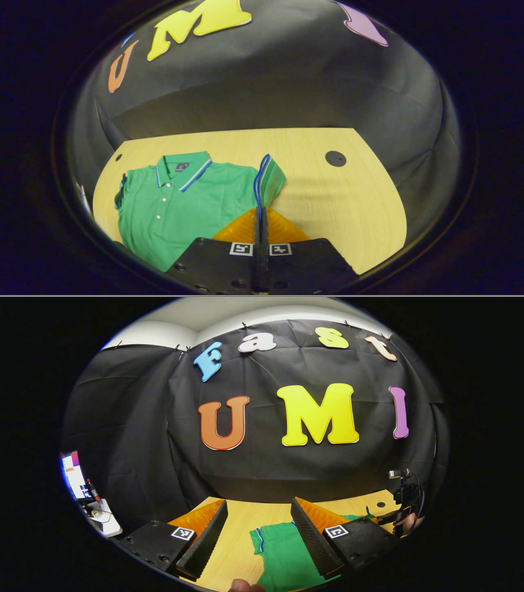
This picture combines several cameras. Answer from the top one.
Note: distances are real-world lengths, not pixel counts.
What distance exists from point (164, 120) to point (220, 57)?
1.015ft

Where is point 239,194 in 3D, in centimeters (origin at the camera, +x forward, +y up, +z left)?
(22.1, -8.9, 4.2)

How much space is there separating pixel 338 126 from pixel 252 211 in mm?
392

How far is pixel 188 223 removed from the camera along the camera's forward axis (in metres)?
0.163

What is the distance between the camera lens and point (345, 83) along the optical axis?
0.241 m

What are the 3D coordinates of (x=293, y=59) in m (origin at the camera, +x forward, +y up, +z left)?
(0.209, 0.222, -0.065)

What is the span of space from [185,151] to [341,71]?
481 millimetres

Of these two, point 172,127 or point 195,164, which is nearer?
point 195,164

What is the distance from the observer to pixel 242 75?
0.250 meters

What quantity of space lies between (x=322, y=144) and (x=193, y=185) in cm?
32.7

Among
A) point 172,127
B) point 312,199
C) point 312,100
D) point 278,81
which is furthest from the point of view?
point 172,127

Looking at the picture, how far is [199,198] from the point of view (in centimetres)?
20.8

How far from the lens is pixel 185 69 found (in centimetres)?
22.0

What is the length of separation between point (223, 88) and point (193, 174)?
23.8 centimetres

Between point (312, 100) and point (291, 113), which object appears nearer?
point (312, 100)

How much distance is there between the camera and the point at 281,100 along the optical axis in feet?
1.005

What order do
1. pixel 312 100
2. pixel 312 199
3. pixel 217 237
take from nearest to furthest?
pixel 217 237 < pixel 312 199 < pixel 312 100

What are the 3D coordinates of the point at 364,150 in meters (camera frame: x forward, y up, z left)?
(0.290, 0.001, -0.289)

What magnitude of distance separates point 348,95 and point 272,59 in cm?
22.3

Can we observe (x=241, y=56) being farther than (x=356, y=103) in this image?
No

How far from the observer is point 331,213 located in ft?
0.574

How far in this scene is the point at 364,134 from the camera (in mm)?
346

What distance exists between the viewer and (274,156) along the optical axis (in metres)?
0.301
